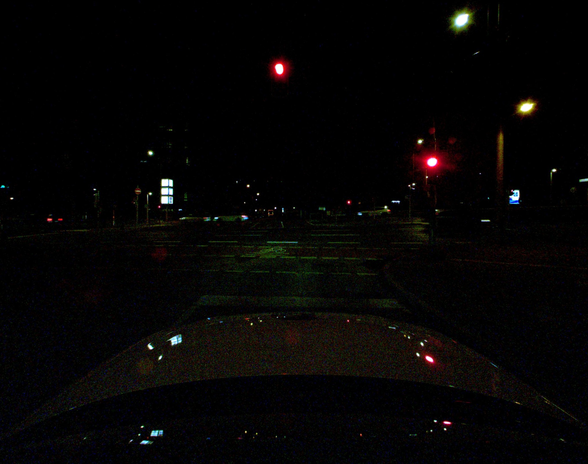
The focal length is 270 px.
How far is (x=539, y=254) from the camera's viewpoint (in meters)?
8.33

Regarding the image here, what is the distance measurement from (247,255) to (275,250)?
1318 millimetres

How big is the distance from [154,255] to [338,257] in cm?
627

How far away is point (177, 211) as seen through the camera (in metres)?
54.4

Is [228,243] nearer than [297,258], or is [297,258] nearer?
[297,258]

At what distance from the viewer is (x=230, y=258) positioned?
355 inches

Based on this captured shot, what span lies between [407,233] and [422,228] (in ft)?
9.24

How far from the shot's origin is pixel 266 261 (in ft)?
27.7

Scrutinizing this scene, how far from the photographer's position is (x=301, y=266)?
25.5ft

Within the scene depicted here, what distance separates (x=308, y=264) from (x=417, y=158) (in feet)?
156

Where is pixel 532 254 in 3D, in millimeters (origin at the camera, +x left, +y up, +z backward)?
(-7170, -651, -8486)

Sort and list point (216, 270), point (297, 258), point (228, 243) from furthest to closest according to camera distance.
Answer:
point (228, 243), point (297, 258), point (216, 270)

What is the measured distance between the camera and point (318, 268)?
7.47 metres

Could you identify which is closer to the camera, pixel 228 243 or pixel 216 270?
pixel 216 270

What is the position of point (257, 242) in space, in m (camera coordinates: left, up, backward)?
(1.77, -0.49, -13.32)

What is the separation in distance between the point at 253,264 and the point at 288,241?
236 inches

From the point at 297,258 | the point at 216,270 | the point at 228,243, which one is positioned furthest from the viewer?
the point at 228,243

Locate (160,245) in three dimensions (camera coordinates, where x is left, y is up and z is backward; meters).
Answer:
(6.12, -0.59, -12.51)

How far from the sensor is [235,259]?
893 centimetres

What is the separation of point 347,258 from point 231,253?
4031 millimetres

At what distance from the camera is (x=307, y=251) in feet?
34.1

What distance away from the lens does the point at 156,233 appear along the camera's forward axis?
2066cm
